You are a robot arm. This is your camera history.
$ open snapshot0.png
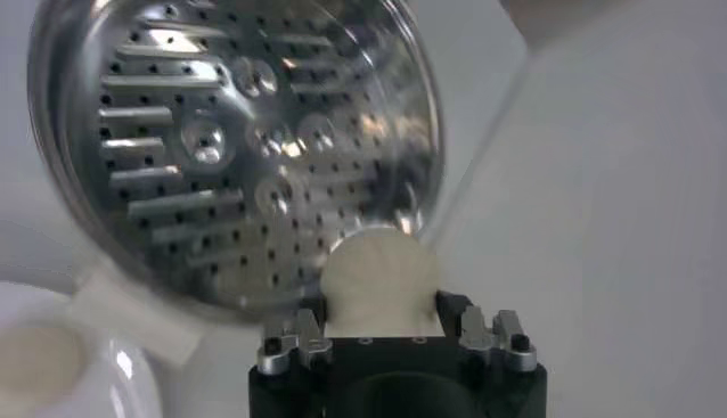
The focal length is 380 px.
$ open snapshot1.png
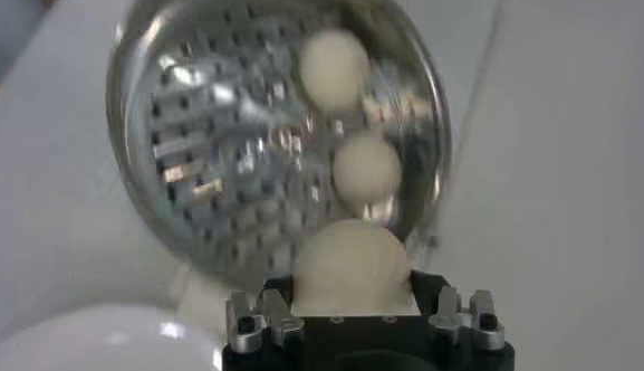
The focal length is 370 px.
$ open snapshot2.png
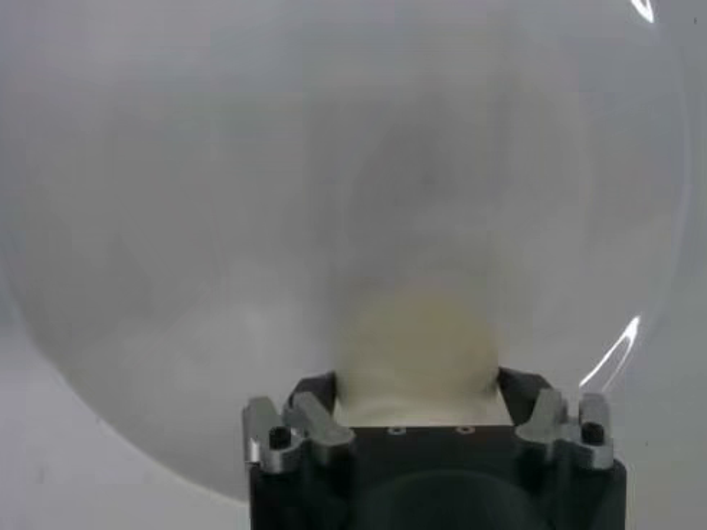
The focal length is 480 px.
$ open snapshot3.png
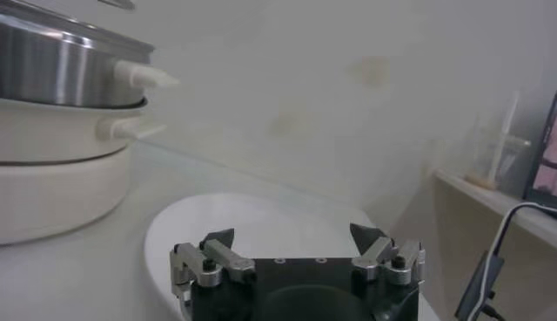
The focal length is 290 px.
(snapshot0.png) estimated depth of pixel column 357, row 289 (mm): 227
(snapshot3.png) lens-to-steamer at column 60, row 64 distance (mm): 245
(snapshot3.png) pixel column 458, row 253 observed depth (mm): 796
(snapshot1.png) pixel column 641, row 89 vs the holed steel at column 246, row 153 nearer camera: holed steel at column 246, row 153
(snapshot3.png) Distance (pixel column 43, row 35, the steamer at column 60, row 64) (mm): 24
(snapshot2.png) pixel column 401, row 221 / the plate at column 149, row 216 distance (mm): 112
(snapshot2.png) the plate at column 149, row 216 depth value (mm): 211
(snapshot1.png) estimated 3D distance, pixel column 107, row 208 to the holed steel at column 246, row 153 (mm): 195
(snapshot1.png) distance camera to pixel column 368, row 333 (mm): 150
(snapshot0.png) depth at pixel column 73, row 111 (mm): 252
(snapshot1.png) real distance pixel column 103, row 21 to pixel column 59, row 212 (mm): 229
